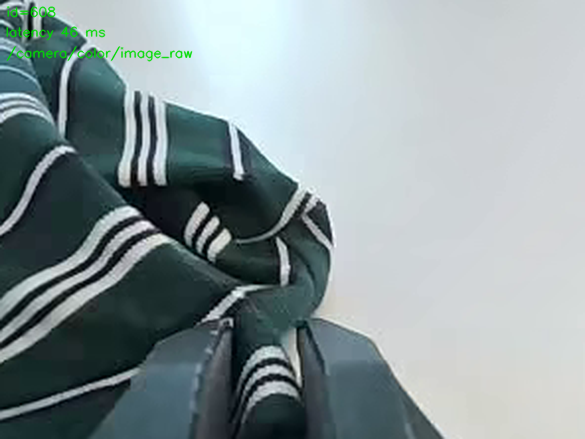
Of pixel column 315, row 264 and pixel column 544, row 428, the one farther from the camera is pixel column 315, row 264.
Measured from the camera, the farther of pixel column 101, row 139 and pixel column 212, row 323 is pixel column 101, row 139.
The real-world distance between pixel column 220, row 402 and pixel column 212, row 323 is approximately 16mm.
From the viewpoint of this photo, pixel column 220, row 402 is 79mm away.
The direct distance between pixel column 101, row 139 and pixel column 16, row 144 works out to 21mm.
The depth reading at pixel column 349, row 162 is 179mm.
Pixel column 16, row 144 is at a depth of 137mm.
